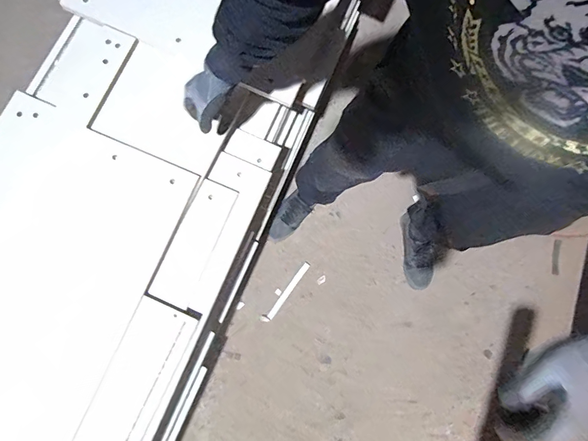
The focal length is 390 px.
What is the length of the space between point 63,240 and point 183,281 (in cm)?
24.5

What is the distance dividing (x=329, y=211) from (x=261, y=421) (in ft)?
2.375

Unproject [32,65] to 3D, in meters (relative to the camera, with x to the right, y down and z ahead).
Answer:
(-1.163, -0.692, 1.684)

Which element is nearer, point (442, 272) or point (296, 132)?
point (296, 132)

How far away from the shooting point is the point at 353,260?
136.5cm

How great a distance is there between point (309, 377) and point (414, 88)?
3.358 feet

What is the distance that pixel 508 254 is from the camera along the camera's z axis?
1371 millimetres

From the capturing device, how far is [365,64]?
5.189 feet

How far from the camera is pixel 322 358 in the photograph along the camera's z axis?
127.0 centimetres

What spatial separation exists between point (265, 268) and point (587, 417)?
39.48 inches

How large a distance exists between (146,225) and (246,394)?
725 mm

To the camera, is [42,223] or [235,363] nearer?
[42,223]

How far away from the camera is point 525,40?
250mm

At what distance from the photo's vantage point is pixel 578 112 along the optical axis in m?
0.278

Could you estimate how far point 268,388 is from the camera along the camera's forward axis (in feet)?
4.054

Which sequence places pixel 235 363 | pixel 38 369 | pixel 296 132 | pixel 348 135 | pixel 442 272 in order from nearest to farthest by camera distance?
pixel 348 135, pixel 38 369, pixel 296 132, pixel 235 363, pixel 442 272

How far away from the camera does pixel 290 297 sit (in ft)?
4.287

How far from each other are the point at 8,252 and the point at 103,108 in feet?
1.132

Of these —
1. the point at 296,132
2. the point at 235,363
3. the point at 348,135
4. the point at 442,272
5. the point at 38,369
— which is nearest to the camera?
the point at 348,135

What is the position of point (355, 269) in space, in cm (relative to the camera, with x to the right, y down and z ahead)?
(21.4, 17.2, 136.0)

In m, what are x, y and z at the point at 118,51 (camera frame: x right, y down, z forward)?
(-0.382, -0.367, 0.828)

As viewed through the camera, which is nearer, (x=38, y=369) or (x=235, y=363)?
(x=38, y=369)

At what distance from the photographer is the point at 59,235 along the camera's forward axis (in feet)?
2.448
